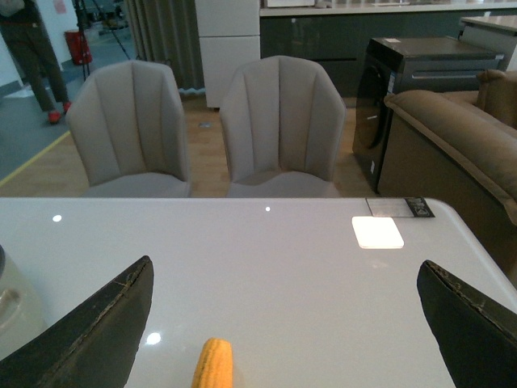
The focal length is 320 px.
the corn lateral offset from jaws - left 6.0cm
fingers to the corn forward along the tool axis - 14.7cm
